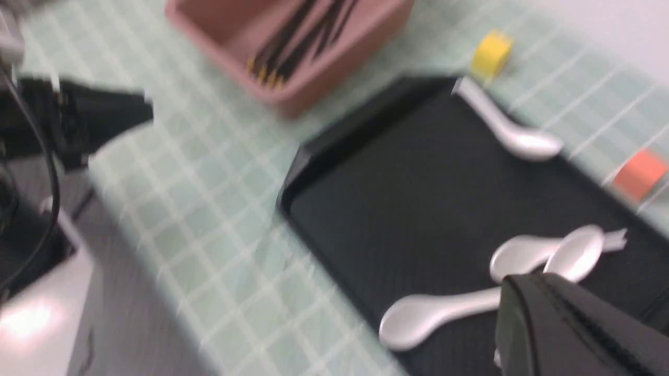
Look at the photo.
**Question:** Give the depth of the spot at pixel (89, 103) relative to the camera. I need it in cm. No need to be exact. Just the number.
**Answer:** 44

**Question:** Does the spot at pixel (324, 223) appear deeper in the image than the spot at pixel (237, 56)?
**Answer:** nope

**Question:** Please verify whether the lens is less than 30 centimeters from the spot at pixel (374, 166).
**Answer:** nope

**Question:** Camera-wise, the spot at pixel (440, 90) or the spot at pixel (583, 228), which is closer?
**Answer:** spot at pixel (583, 228)

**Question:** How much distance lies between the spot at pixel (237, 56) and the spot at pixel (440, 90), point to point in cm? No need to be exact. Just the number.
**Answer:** 29

